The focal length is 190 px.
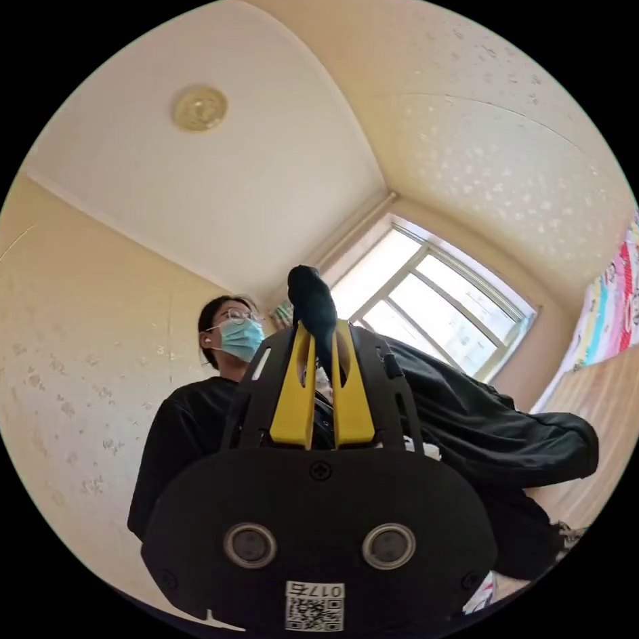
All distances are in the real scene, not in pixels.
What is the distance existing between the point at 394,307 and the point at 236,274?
1.85m

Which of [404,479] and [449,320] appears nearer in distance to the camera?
[404,479]

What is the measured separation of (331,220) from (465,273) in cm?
173.1

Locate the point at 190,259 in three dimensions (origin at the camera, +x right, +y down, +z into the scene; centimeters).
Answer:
(-133.0, -62.9, 162.8)

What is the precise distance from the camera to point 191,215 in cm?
136.4

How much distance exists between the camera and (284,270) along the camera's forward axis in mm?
2415

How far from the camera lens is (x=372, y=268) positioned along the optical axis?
92.95 inches

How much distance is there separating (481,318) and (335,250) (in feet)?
6.15

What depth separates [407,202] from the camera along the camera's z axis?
2.07 metres

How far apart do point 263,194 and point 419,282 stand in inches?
75.70

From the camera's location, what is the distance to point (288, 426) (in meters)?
0.06

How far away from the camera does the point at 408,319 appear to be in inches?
74.33

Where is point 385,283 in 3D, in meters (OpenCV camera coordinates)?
(0.784, -0.426, 2.135)

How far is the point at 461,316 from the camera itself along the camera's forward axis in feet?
5.31

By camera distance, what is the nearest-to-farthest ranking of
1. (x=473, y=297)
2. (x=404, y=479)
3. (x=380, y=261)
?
1. (x=404, y=479)
2. (x=473, y=297)
3. (x=380, y=261)

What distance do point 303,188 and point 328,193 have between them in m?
0.34

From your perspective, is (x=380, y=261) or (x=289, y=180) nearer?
(x=289, y=180)

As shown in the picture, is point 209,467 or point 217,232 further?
point 217,232

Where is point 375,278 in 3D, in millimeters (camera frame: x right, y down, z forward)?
(696, -519, 2284)

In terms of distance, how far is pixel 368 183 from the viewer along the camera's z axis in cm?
210.1

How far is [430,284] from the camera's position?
1880 millimetres

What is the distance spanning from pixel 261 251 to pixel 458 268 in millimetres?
2253

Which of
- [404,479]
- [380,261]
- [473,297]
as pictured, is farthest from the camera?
[380,261]
